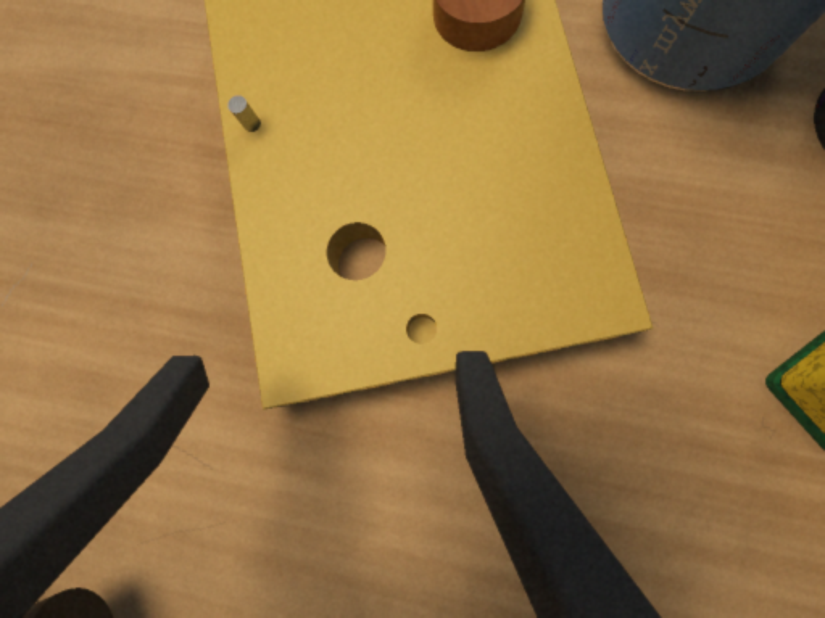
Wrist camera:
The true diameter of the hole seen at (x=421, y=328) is 10 mm.
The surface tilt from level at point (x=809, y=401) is 89 degrees.
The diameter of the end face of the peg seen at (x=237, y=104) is 6 mm.
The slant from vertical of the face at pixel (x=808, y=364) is 1 degree.
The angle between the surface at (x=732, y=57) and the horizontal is 90 degrees.
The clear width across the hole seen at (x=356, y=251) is 19 mm.
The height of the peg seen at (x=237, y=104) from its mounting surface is 11 mm.
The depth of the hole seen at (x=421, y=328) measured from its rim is 8 mm.
